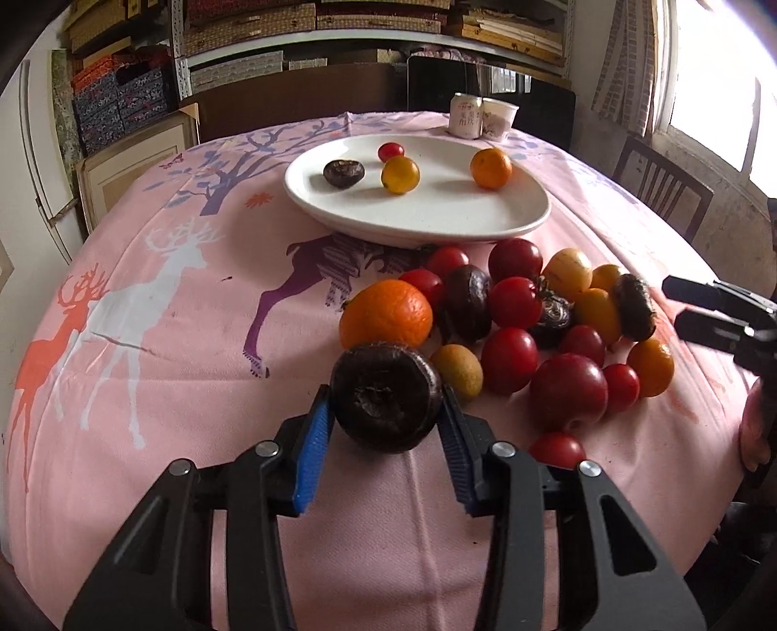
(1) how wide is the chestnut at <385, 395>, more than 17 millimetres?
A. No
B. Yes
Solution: B. Yes
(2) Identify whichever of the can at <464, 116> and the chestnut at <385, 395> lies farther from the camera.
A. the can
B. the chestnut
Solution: A. the can
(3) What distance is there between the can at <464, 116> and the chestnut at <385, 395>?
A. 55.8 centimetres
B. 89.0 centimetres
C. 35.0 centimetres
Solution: A. 55.8 centimetres
